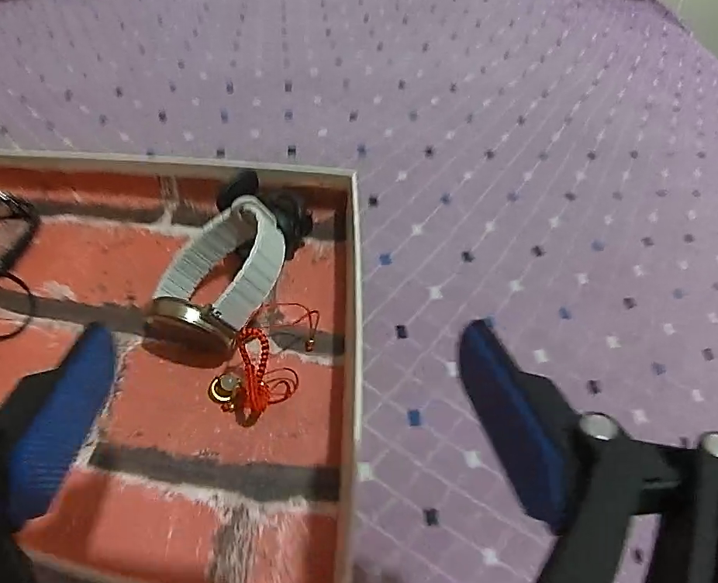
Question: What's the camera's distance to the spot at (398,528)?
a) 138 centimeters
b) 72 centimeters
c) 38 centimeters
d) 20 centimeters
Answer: d

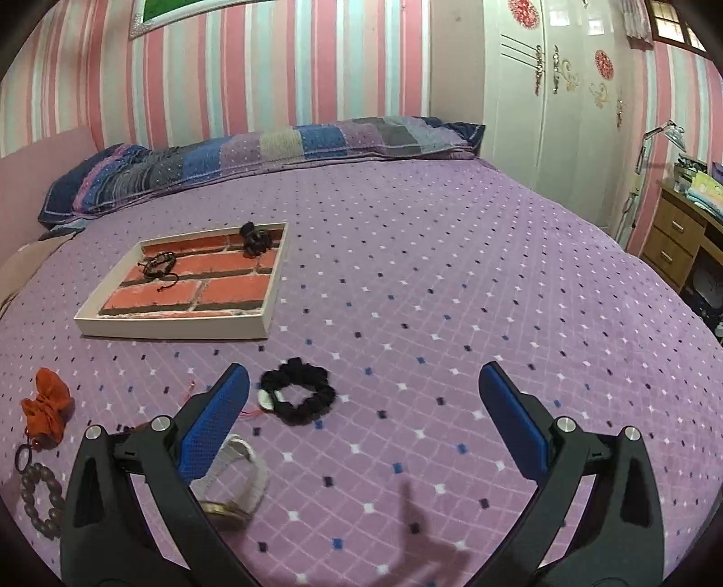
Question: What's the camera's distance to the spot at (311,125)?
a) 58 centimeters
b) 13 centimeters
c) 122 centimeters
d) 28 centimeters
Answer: c

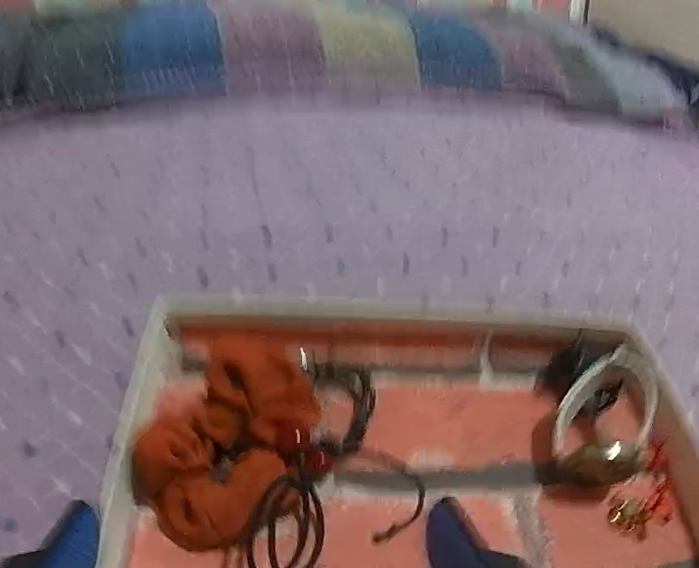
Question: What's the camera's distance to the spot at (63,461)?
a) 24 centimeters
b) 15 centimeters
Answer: a

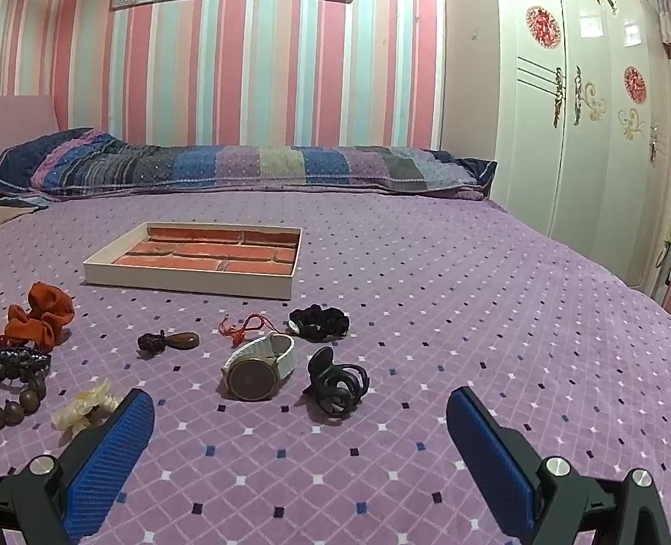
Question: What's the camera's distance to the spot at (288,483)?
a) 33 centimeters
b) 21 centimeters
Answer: b

